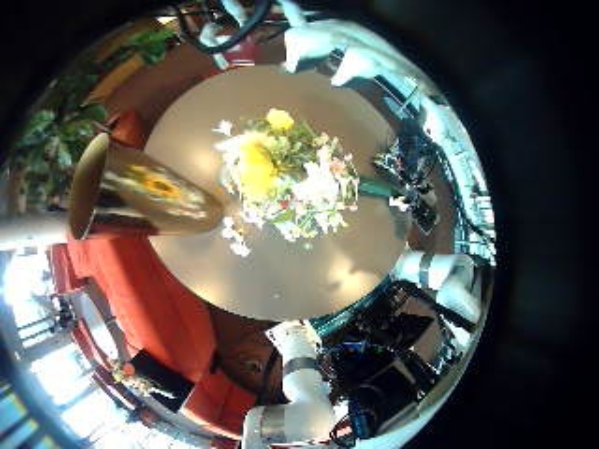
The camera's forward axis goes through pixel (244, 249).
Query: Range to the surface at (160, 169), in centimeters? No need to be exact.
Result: 13 cm
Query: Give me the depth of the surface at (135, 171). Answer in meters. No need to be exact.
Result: 0.10 m
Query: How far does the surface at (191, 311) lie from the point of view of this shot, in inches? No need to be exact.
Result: 37 in
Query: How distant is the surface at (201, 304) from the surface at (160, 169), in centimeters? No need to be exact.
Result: 115 cm
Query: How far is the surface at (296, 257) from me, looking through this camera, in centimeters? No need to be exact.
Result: 31 cm
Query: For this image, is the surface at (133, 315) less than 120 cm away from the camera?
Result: Yes
